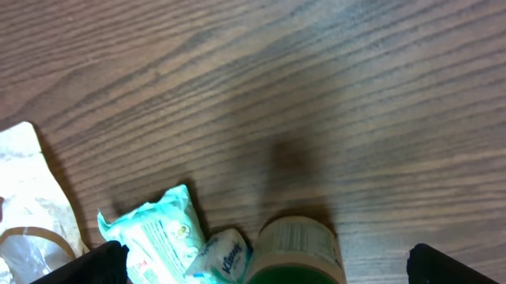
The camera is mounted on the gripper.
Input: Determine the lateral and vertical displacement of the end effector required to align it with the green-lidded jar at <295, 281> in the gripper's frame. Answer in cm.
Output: 1.1cm to the right and 4.9cm down
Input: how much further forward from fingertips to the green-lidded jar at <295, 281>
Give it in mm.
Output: approx. 33mm
